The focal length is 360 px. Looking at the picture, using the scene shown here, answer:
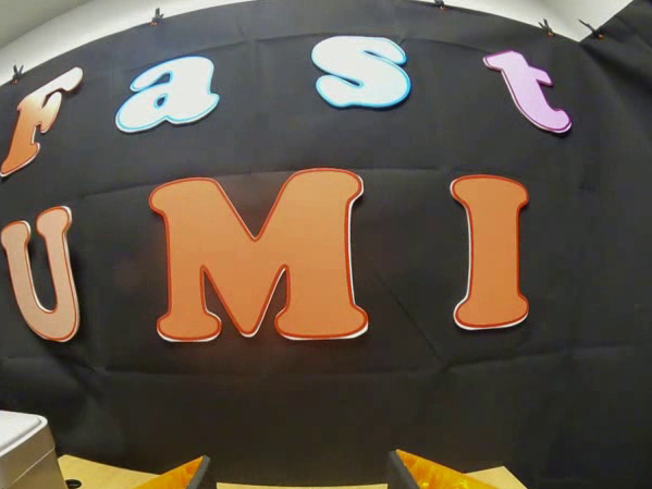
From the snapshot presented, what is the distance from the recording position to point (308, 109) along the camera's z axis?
0.621m

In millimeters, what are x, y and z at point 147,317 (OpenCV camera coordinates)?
(-324, 142, 559)

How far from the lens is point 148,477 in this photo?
1.681 feet

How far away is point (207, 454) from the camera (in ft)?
1.759

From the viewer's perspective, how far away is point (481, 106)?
0.637 m

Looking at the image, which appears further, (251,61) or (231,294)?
(251,61)

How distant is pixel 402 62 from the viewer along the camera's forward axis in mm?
655

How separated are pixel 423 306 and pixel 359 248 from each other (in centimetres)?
15.5

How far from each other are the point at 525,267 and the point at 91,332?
85.1 cm

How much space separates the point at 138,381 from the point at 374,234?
0.538 meters

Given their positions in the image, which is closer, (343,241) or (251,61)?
(343,241)

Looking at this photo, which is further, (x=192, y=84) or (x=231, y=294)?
(x=192, y=84)

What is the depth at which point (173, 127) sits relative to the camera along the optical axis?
61.7 centimetres

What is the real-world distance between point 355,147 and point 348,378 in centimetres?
45.8

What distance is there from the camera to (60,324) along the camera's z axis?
54.6cm

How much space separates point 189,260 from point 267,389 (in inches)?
11.40

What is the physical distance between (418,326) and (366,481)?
38.1 centimetres

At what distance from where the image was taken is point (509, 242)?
58.3cm

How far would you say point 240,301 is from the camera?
0.558 m

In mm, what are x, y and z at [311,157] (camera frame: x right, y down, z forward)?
(-22, -176, 600)

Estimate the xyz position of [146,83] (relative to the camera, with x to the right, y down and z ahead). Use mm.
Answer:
(-389, -448, 650)
